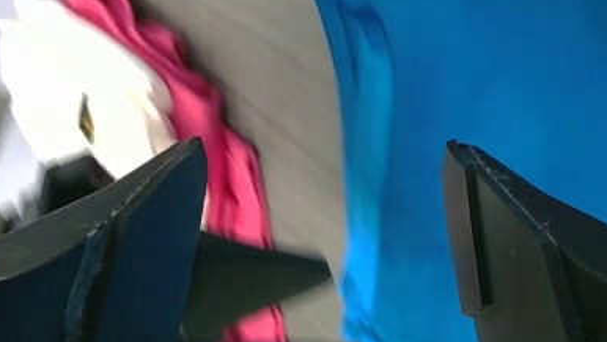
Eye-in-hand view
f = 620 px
**Suppose you drive the end effector forward by 20 inches. Would you still come up short of the white cloth seen at (62, 65)?**
no

**Suppose you drive the end effector forward by 2.2 inches. Would you still come up short of the pink cloth seen at (236, 204)?**
yes

**The gripper needs to line up with the white cloth seen at (62, 65); what side-to-side move does that take? Round it. Reply in plain English.**
That's 8 inches to the left.

